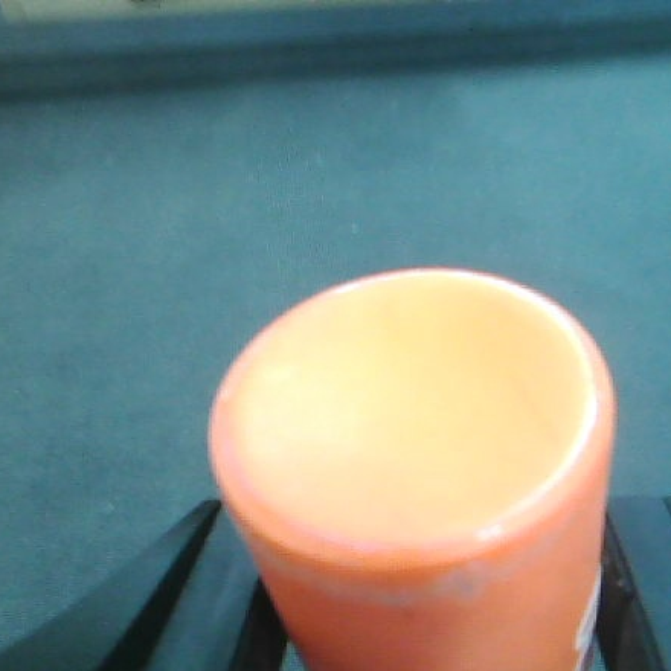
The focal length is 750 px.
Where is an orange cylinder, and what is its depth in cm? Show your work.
Location: (420, 443)
Edges: (223, 500), (606, 500)
Size in pixels = 606 - 223 = 383 px
Physical size ≈ 4.0 cm
Distance = focal length · physical size / size in pixels = 750 · 4.0 / 383 = 7.8 cm
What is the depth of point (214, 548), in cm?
9.7
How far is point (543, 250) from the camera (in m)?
0.628
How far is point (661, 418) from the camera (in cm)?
50.1
